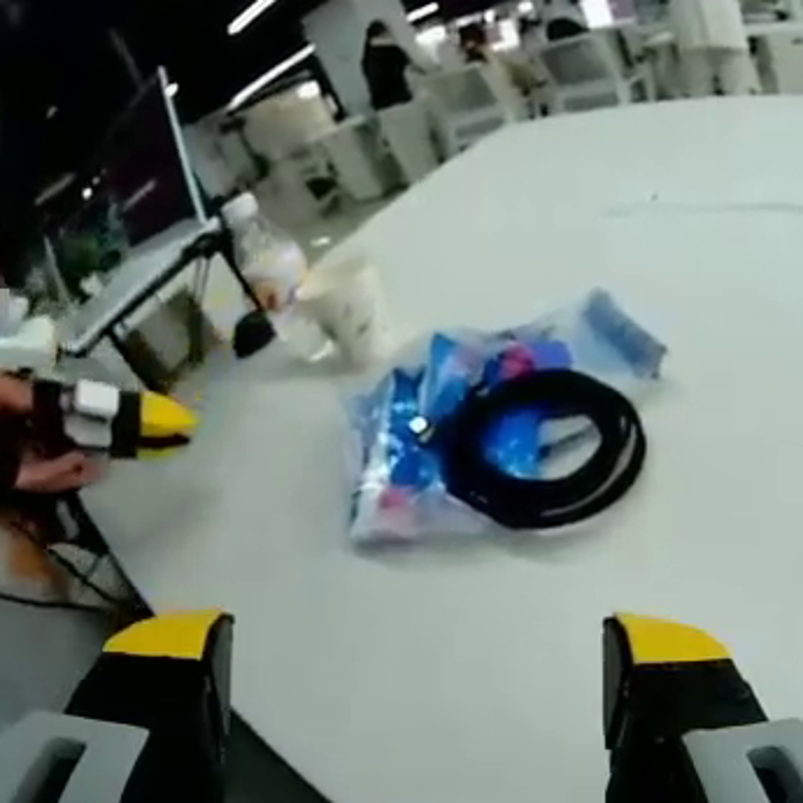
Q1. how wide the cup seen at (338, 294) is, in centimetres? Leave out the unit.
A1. 6.5

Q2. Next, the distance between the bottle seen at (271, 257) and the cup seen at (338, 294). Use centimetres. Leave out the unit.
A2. 8.5

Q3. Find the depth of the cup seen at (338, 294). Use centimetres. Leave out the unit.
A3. 39.3

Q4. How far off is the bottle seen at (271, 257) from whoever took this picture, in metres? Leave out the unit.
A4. 0.425

